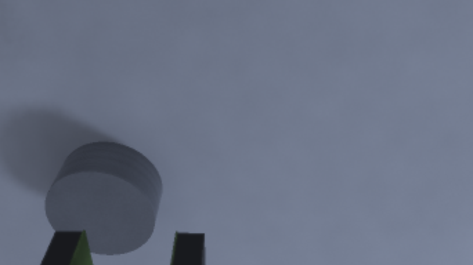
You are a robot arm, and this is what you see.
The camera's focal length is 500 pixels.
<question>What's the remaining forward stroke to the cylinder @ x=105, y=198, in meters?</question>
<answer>0.045 m</answer>
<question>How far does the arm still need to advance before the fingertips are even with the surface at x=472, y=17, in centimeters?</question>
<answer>6.3 cm</answer>
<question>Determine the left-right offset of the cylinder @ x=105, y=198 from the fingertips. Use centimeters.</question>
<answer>2.0 cm left</answer>
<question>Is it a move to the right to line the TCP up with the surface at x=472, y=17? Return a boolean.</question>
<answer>True</answer>
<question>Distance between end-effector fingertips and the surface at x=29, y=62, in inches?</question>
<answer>3.4 in</answer>
